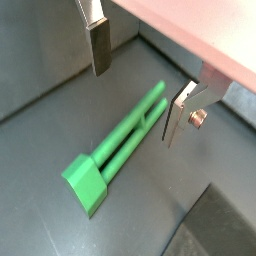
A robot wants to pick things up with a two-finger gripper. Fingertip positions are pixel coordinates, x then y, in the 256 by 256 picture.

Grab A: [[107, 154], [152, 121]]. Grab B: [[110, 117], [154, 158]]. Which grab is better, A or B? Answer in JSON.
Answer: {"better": "B", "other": "too_narrow"}

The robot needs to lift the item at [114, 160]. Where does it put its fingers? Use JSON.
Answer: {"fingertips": [[100, 129], [139, 180]]}

